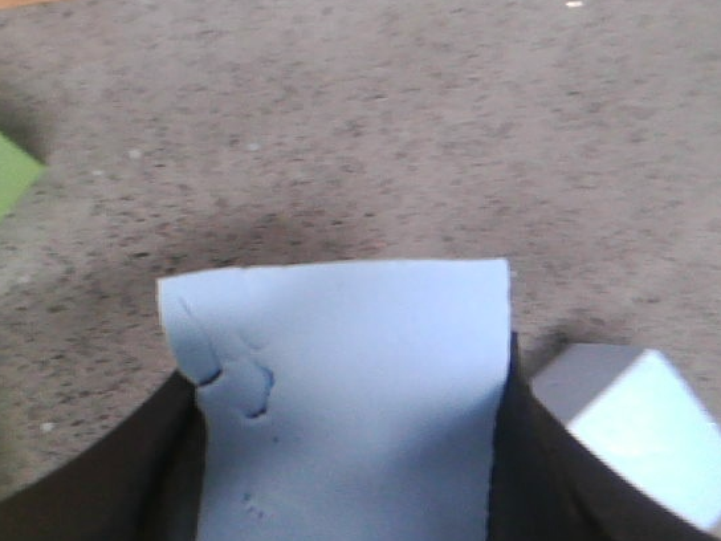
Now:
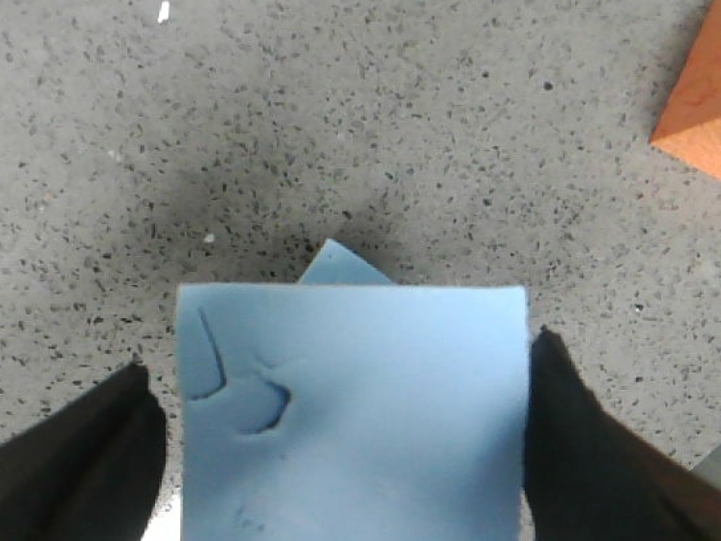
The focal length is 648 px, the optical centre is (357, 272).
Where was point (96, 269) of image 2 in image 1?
hidden
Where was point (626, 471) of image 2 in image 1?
on the gripper
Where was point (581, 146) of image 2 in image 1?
out of view
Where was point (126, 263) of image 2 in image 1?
hidden
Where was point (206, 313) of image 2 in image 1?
moved
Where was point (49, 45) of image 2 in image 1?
[412, 131]
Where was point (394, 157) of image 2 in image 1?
[646, 287]
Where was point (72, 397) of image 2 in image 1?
hidden
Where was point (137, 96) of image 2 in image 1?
[466, 186]
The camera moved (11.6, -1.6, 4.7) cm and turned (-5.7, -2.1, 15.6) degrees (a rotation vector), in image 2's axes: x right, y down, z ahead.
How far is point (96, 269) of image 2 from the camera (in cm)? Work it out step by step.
Match in image 1: hidden, so can't triangulate
Estimated depth ≈ 22.0 cm
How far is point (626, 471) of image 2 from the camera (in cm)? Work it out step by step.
Match in image 1: it moves with the camera, so can't triangulate
Estimated depth ≈ 8.3 cm
